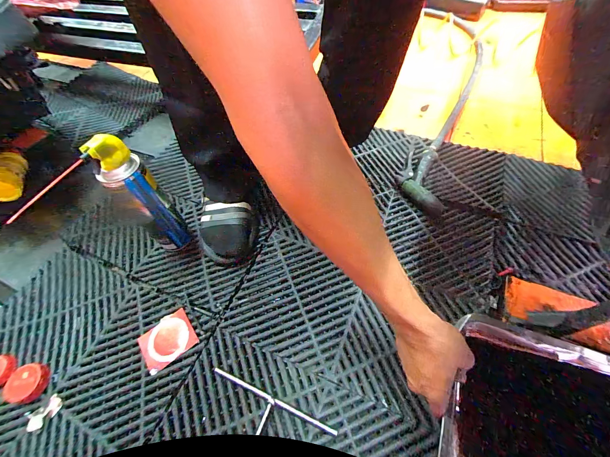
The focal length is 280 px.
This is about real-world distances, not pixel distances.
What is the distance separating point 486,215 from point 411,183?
0.161 metres

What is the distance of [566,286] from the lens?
0.489 m

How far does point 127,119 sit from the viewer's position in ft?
2.728

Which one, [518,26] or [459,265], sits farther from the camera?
[518,26]

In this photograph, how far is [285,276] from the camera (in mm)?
516

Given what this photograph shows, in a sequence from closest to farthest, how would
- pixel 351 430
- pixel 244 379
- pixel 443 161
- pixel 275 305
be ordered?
pixel 351 430 → pixel 244 379 → pixel 275 305 → pixel 443 161

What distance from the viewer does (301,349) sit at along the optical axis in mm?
447

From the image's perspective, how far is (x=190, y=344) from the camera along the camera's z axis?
18.04 inches

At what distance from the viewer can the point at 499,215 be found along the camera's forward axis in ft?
1.843

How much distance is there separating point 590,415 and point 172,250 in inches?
26.45

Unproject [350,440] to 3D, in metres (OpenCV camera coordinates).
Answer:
(0.063, 0.291, 0.379)

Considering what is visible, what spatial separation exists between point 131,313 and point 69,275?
0.544 ft

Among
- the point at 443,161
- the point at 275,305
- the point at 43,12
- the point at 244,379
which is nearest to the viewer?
the point at 244,379

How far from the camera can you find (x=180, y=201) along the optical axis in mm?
632

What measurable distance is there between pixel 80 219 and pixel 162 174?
196mm

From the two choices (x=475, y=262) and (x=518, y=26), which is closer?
(x=475, y=262)

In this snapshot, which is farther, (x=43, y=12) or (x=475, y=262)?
(x=43, y=12)

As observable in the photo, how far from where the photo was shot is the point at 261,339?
460mm

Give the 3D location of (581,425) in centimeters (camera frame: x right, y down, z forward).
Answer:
(32.1, 22.9, 32.2)

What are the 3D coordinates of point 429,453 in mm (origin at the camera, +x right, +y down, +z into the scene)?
(164, 297, 366)

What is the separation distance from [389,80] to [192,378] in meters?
0.551

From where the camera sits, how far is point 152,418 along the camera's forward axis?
404mm

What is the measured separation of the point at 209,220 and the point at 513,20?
1198mm
